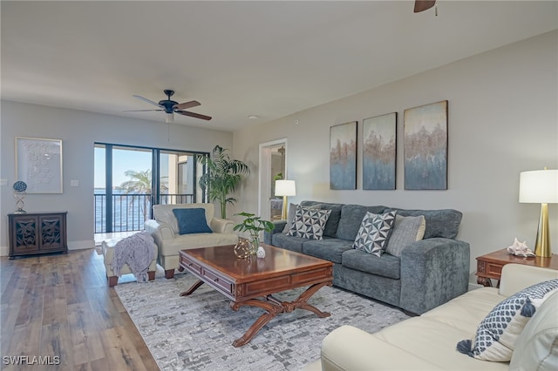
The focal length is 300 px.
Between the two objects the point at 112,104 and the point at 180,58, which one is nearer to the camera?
the point at 180,58

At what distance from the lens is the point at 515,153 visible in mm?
2877

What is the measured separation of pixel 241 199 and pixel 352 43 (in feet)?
16.2

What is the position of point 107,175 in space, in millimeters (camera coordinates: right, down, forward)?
(-3406, -199, 5938)

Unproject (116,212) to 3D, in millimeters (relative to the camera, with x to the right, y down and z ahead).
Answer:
(-3397, 556, 6238)

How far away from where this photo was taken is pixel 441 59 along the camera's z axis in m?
3.25

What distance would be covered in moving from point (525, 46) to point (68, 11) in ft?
13.3

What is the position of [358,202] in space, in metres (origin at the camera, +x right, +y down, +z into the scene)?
(1.17, 0.25, 4.39)

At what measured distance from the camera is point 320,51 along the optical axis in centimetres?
307

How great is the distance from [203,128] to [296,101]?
2.98 m

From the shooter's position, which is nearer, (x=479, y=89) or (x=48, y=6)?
(x=48, y=6)

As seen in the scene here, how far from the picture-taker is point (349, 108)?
4.57 meters

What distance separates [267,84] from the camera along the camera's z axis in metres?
4.04

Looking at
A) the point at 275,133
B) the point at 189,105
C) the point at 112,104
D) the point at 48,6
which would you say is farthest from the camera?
the point at 275,133

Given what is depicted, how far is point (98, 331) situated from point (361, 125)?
3.89m

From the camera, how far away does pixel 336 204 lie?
4.55 metres

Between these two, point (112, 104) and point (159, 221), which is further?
point (112, 104)

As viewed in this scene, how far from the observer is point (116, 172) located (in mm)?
6059

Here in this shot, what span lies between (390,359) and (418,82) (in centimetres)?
355

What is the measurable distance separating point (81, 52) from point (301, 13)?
2331 mm

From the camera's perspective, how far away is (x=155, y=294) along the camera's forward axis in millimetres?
3182

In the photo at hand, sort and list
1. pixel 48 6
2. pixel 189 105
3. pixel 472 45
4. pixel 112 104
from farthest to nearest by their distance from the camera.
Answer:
pixel 112 104, pixel 189 105, pixel 472 45, pixel 48 6

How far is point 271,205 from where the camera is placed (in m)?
6.89
